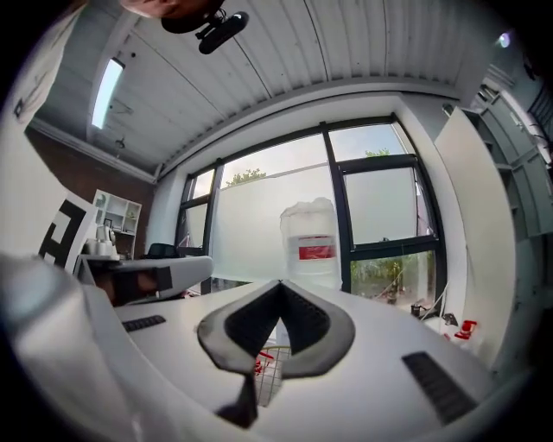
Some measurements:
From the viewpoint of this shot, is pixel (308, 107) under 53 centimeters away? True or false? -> False
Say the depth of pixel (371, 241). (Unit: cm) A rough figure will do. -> Its depth is about 100 centimeters.
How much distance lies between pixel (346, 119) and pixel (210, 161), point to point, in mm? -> 2153 millimeters or so.
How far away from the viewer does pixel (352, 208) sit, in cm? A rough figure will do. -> Estimated at 110 centimeters.
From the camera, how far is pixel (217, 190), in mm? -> The camera is 1824 millimeters from pixel (217, 190).
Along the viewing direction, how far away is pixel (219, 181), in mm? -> Roughly 1867 millimeters from the viewpoint.
